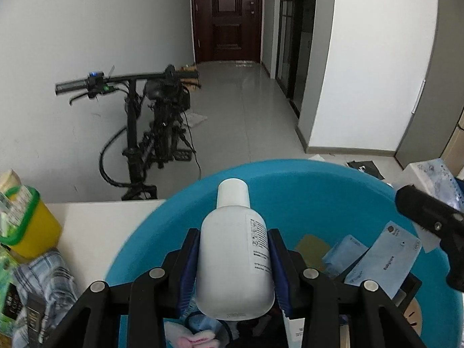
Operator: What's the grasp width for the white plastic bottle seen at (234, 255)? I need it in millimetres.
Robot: about 35 millimetres
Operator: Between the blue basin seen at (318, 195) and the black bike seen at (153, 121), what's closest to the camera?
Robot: the blue basin
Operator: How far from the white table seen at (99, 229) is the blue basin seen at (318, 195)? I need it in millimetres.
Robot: about 310 millimetres
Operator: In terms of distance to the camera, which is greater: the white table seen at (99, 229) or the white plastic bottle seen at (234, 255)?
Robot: the white table
